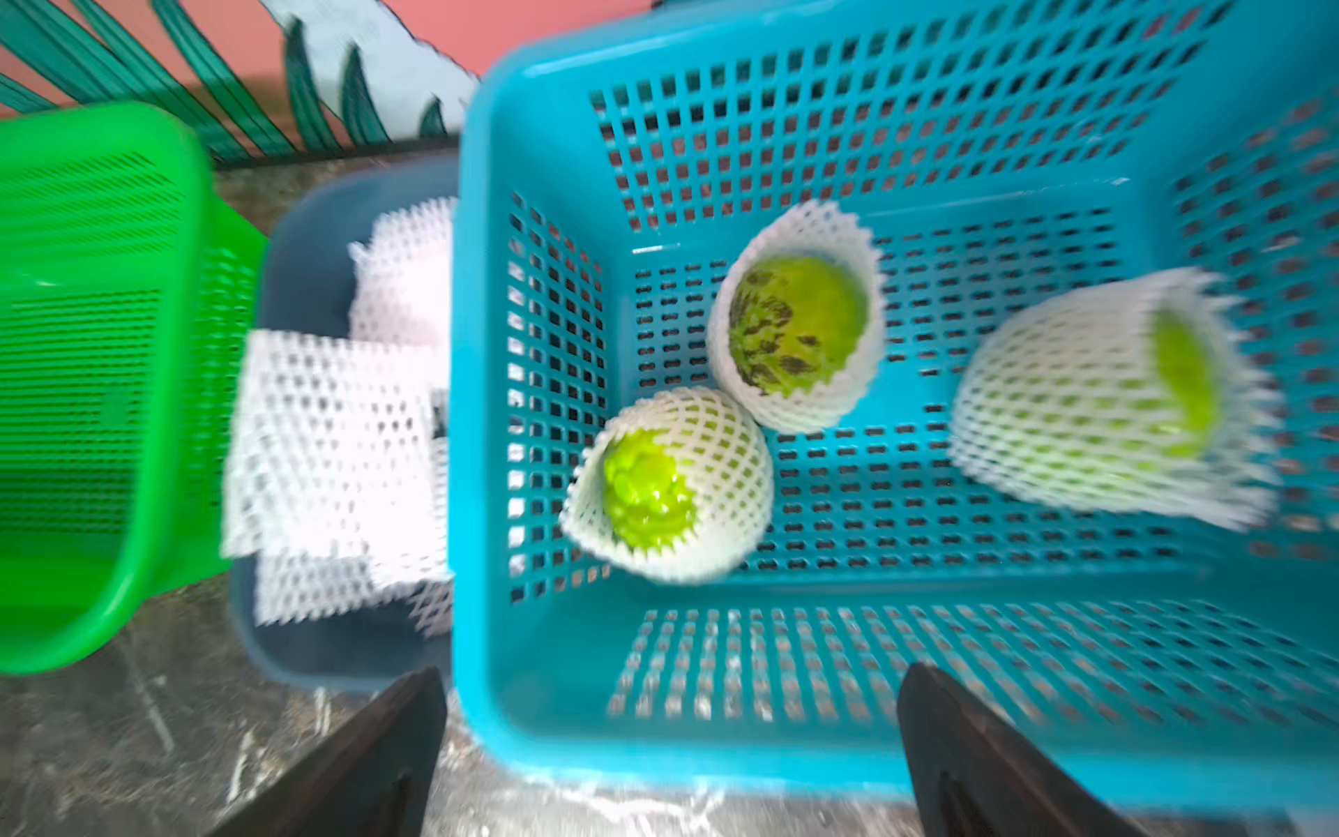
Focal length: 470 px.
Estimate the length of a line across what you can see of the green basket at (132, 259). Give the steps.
True size ≈ 24.1 cm
Edge pixels: (133, 104), (133, 613)
Size in pixels = 613 − 104 = 509 px
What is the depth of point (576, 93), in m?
0.204
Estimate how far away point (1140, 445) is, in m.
0.162
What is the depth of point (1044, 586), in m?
0.218
